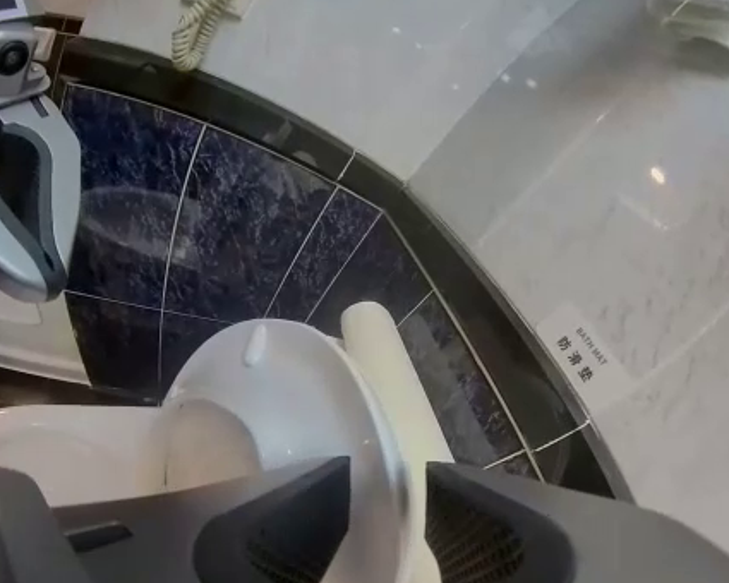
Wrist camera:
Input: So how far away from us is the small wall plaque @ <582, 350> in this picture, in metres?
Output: I'd say 0.186 metres.
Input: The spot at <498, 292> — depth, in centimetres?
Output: The depth is 27.2 centimetres.
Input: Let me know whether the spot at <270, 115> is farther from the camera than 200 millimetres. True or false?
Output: True.
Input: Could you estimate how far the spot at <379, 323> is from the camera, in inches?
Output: 13.7 inches from the camera.
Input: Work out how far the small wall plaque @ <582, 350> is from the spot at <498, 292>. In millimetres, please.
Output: ~110 millimetres
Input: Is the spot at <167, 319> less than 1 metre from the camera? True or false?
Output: True.
